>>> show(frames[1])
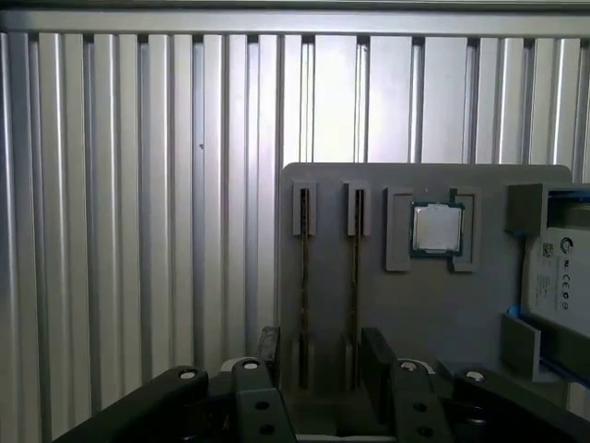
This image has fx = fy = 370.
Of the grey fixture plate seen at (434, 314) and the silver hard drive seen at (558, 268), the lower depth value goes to the silver hard drive.
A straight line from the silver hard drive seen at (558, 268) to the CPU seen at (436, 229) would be 7.4 centimetres long.
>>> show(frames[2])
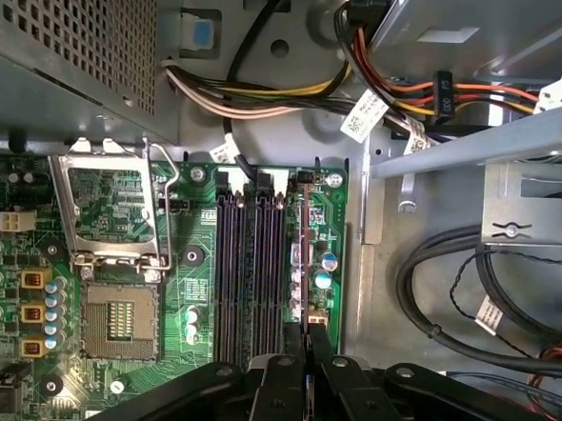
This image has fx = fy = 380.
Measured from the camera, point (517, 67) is 17.1 centimetres away.
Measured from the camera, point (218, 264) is 19.5 centimetres away.
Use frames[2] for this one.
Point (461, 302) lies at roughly 21.8 centimetres from the camera.
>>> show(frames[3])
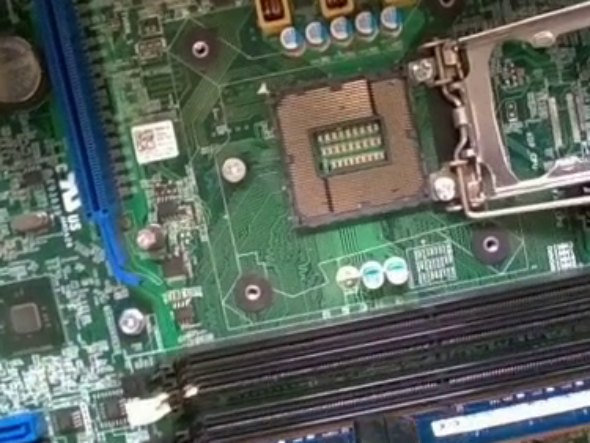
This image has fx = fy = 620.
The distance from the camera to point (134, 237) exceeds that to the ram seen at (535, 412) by 3.0 centimetres.
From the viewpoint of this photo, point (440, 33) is 18.6 centimetres away.
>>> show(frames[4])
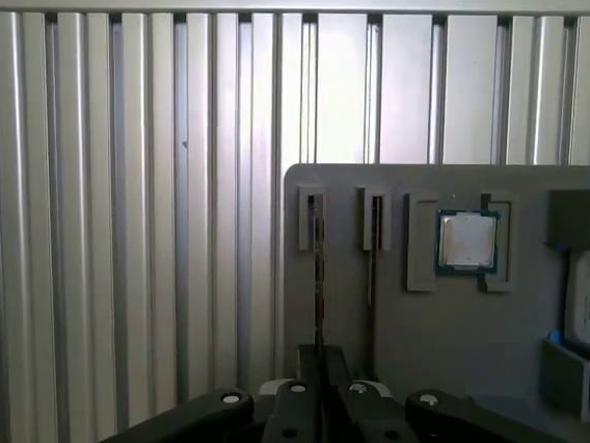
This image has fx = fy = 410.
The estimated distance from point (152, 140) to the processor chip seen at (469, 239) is 19.9 centimetres.
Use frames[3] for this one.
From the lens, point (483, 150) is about 18.1 centimetres away.
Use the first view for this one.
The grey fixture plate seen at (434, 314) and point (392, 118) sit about 14.4 centimetres from each other.
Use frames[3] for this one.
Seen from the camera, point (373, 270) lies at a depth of 18.4 centimetres.
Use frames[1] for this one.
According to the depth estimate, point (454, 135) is 26.1 centimetres from the camera.
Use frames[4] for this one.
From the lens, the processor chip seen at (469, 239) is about 23.7 centimetres away.
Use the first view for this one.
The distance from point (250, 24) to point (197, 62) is 4.7 centimetres.
